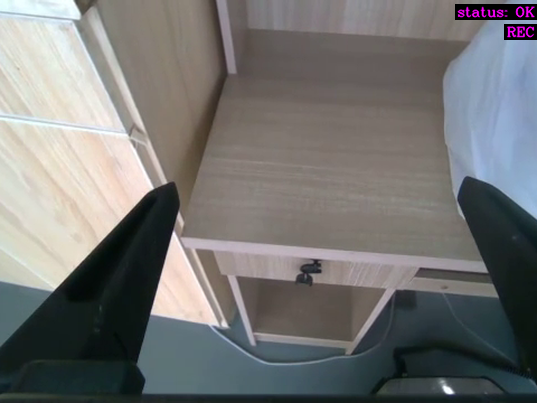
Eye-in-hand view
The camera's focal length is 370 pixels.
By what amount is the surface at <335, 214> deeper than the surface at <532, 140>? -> The depth offset of the surface at <335, 214> relative to the surface at <532, 140> is 9.8 cm.
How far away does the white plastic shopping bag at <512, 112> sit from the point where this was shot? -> The camera is separated from the white plastic shopping bag at <512, 112> by 39.0 cm.
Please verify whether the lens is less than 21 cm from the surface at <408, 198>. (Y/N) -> N
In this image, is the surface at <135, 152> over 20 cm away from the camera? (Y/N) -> Y
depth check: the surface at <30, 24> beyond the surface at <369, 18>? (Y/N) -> N
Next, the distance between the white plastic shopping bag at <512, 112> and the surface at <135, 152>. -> The actual distance between the white plastic shopping bag at <512, 112> and the surface at <135, 152> is close to 41.6 cm.
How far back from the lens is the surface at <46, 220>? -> From where the picture was taken, the surface at <46, 220> is about 62.8 cm away.
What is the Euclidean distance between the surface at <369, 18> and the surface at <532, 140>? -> A string stretched from the surface at <369, 18> to the surface at <532, 140> would measure 40.7 cm.
